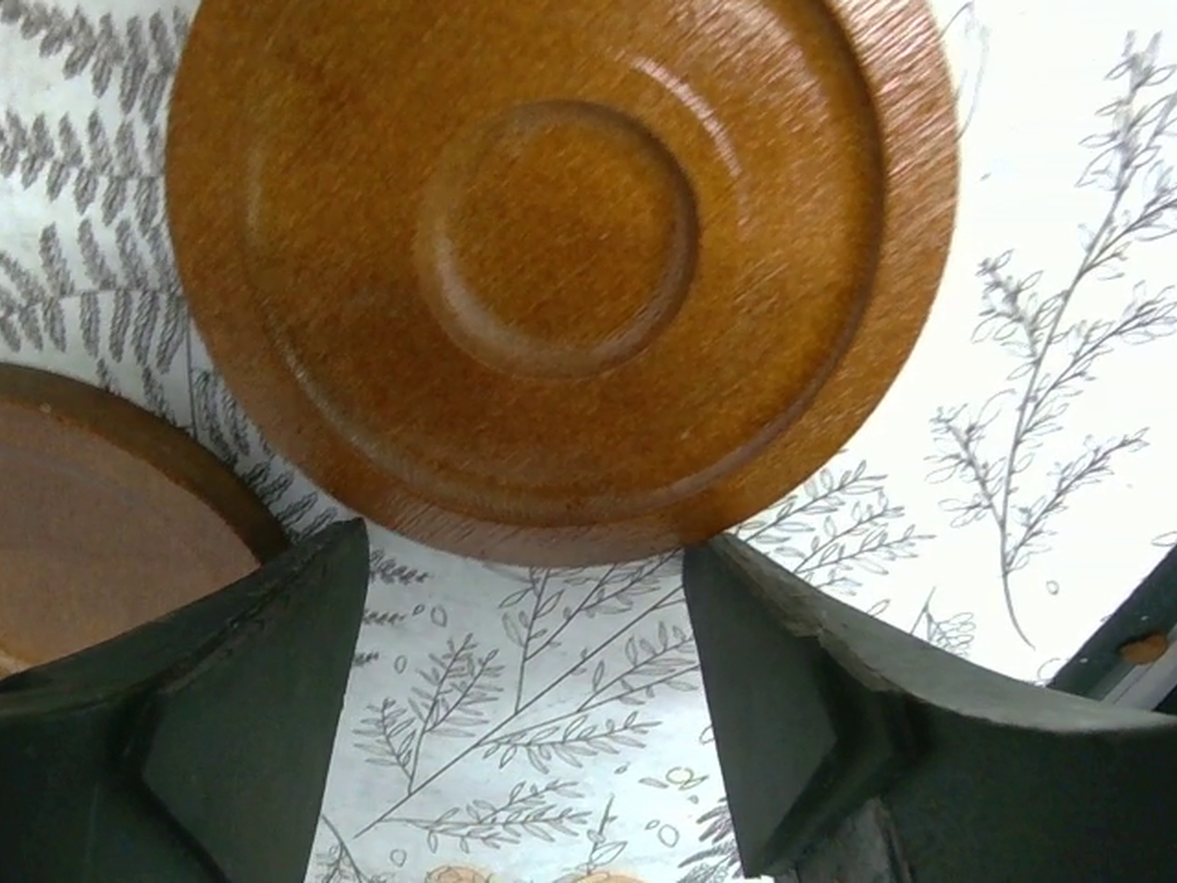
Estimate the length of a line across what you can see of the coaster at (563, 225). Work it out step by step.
Physical size: about 10.9 cm
Edges: (184, 282), (937, 282)
Size in the image = 937 - 184 = 753 px
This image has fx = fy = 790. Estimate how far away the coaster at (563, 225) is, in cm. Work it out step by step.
Distance = focal length * physical size / size in the image = 790 * 10.9 / 753 = 11.4 cm
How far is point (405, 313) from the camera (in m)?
0.119
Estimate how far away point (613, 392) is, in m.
0.125
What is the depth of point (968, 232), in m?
0.120
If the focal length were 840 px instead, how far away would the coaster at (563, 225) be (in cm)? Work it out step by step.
Distance = focal length * physical size / size in the image = 840 * 10.9 / 753 = 12.2 cm
